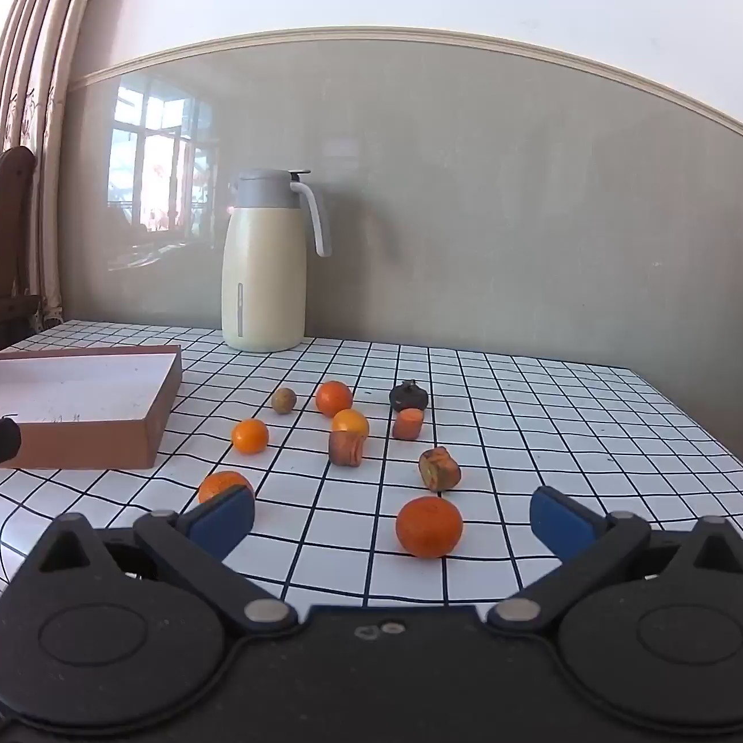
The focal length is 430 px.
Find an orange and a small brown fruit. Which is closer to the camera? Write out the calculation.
Orange: at (427, 524), depth ≈ 25.9 cm
Small brown fruit: at (440, 473), depth ≈ 33.0 cm
Compare the depths: 25.9 < 33.0
Answer: orange
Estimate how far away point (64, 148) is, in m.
0.64
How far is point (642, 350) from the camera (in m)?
0.74
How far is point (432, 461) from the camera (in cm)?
33.6
